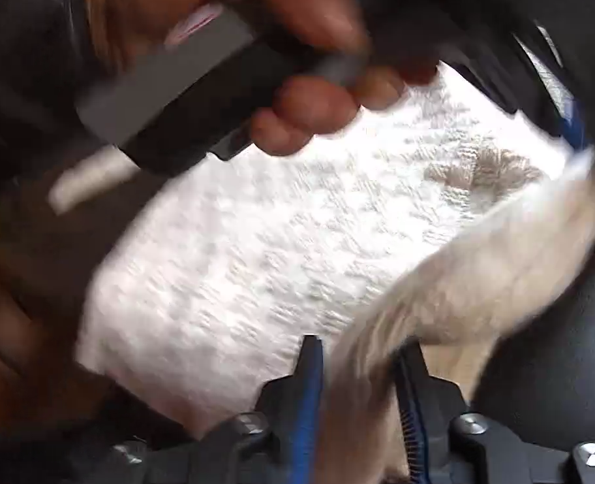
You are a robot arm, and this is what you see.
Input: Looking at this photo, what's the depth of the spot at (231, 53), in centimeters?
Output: 9.7 centimeters
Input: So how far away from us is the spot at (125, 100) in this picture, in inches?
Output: 3.9 inches
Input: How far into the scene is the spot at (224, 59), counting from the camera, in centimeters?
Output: 9.8 centimeters
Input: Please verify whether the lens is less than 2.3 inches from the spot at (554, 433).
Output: No
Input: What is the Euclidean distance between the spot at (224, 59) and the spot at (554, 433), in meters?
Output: 0.175 meters
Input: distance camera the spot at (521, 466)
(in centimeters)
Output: 5.9 centimeters
